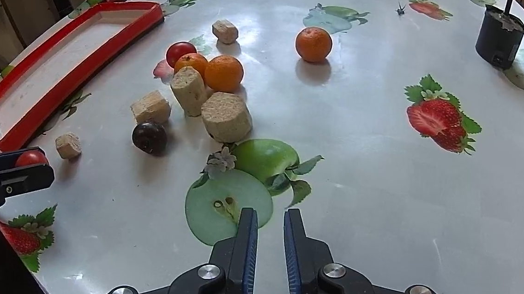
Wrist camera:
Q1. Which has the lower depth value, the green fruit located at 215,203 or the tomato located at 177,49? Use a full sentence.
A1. The green fruit located at 215,203 and the tomato located at 177,49 differ in depth, and the closer of them is the green fruit.

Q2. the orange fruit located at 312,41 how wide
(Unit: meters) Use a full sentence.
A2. In reality, the orange fruit located at 312,41 is 0.035 m wide.

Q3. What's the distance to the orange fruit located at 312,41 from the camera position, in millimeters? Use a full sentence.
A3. From where the picture was taken, the orange fruit located at 312,41 is about 254 mm away.

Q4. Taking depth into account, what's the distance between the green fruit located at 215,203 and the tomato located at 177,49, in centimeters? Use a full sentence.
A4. A straight line from the green fruit located at 215,203 to the tomato located at 177,49 would be 17.1 cm long.

